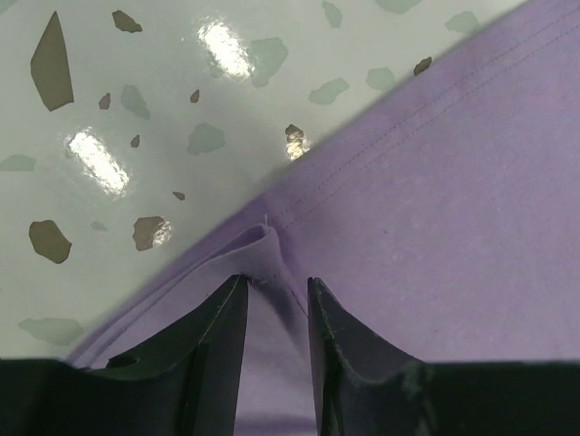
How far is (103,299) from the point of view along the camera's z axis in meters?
0.165

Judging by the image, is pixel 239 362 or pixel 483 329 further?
pixel 483 329

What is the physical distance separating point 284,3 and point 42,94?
0.096 m

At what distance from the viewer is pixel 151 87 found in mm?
146

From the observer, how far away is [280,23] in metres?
0.145

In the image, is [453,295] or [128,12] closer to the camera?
[128,12]

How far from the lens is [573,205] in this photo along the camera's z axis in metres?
0.182

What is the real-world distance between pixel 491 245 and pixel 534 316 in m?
0.052

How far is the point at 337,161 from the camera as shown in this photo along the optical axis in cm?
16.2

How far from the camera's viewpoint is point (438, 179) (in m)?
0.170

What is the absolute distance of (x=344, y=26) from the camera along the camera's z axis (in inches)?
5.84

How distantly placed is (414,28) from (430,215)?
0.079 m

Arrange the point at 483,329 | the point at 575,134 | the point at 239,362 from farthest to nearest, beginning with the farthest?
1. the point at 483,329
2. the point at 575,134
3. the point at 239,362

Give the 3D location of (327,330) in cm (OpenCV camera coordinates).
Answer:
(0.9, 2.7, 9.1)

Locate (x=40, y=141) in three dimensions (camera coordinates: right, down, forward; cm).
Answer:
(-9.5, -2.9, 14.6)

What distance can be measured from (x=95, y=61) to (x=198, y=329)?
110 mm

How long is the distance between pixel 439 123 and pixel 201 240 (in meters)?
0.114

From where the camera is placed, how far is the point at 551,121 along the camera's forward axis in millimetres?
169

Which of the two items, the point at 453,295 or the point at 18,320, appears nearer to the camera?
the point at 18,320

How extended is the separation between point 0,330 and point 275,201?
130 mm

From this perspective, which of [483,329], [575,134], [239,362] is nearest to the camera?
[239,362]

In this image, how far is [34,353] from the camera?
16.8cm

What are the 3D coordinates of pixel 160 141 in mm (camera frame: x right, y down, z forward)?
(-51, -30, 151)
